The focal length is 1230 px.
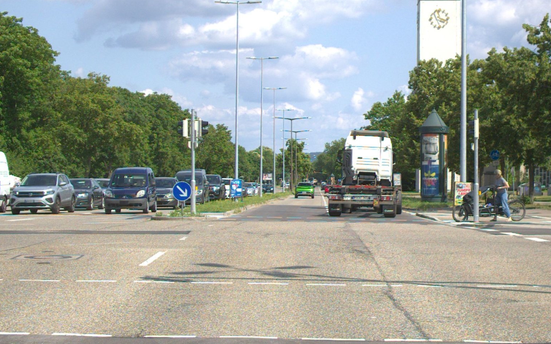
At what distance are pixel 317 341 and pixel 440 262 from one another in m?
8.46

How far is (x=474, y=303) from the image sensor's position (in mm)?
13531

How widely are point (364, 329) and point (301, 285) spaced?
149 inches

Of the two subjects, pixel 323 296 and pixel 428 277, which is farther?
pixel 428 277

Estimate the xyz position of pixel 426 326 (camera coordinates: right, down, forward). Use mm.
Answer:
(1403, 1425, 11441)

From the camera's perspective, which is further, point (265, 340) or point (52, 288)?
point (52, 288)

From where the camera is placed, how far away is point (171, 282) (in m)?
15.1

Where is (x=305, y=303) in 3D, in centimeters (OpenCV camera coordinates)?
(32, 140, 1315)

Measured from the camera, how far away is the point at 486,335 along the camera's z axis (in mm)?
10995

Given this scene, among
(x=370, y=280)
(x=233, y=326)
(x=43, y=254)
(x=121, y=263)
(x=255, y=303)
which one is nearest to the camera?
(x=233, y=326)

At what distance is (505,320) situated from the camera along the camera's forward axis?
475 inches

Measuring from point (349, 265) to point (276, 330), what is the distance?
280 inches

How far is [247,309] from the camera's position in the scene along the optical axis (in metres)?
12.5

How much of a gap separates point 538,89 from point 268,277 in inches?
1795

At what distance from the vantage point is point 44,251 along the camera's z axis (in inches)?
781

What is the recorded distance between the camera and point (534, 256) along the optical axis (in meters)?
19.7

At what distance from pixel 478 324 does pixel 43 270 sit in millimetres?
6901

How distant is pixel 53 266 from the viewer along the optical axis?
55.8 feet

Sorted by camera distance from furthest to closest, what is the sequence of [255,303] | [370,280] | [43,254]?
[43,254], [370,280], [255,303]

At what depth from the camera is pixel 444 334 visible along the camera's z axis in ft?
35.9

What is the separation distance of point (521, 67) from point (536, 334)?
59.4 meters

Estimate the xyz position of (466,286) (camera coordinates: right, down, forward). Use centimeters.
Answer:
(235, 140, 1518)
